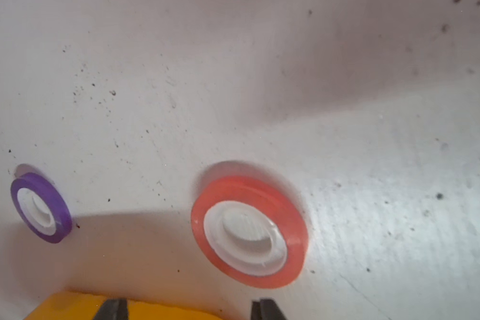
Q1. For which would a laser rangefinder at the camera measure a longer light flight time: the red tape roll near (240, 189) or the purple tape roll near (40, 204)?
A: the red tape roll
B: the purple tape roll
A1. B

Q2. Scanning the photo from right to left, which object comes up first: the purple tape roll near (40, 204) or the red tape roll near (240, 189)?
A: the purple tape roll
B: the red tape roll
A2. B

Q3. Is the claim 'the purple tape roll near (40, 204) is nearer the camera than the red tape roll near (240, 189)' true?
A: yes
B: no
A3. B

